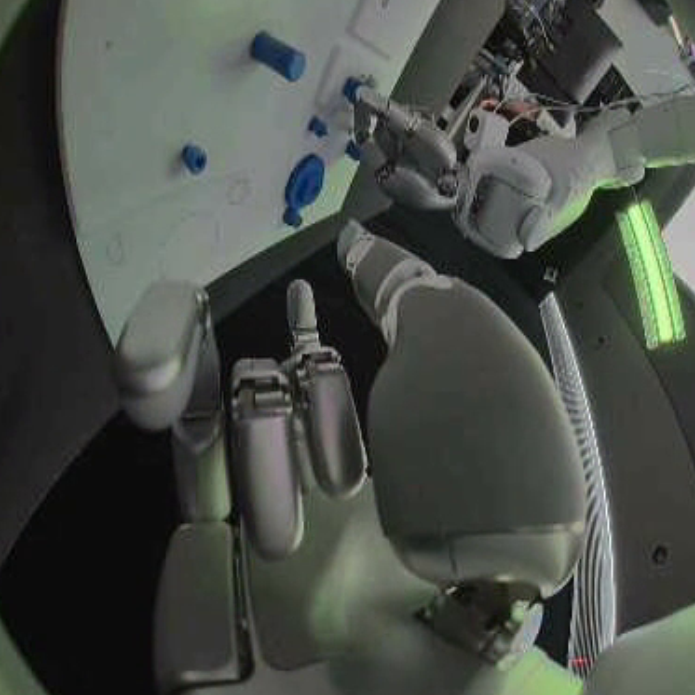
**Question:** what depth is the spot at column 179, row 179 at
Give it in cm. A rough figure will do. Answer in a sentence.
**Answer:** The camera sees the spot at column 179, row 179 at a depth of 13 cm.

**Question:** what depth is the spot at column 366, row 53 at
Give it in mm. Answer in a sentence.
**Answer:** Measured from the camera, the spot at column 366, row 53 is 192 mm away.

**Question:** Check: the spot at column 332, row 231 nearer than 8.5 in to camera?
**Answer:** no

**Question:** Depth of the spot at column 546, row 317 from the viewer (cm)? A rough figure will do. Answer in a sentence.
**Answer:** The spot at column 546, row 317 lies at roughly 216 cm from the camera.

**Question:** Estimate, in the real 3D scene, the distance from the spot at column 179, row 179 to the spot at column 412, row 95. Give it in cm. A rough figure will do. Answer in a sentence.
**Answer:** The direct distance between the spot at column 179, row 179 and the spot at column 412, row 95 works out to 41 cm.

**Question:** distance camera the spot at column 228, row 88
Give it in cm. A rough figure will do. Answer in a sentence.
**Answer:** The depth of the spot at column 228, row 88 is 12 cm.

